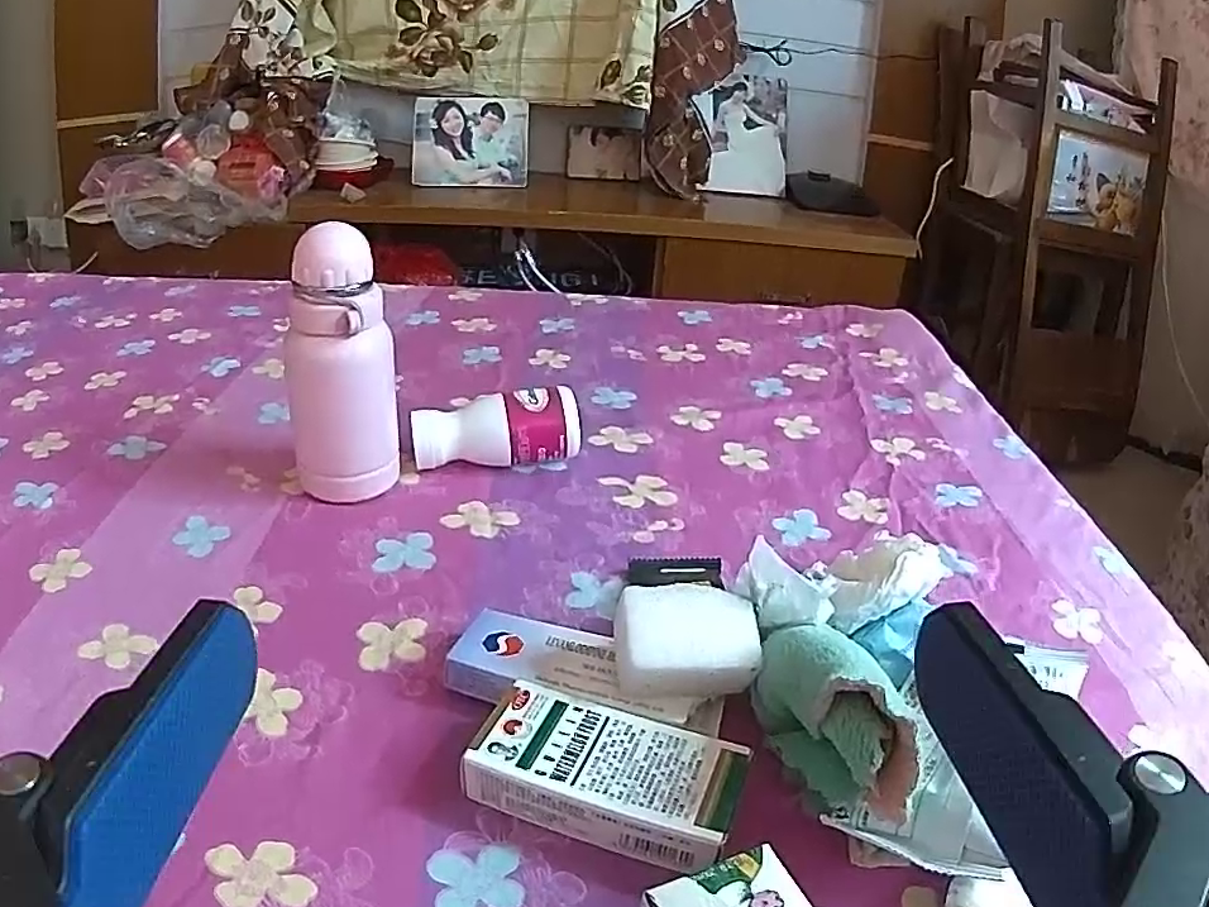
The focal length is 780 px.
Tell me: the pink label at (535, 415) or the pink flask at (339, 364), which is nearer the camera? It's the pink flask.
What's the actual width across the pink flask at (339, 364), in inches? 2.6 in or so.
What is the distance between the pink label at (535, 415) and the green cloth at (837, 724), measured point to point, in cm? That's roughly 29.8 cm.
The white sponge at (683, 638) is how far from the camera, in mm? It's roughly 304 mm from the lens.
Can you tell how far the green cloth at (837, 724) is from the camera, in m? Close to 0.246 m.
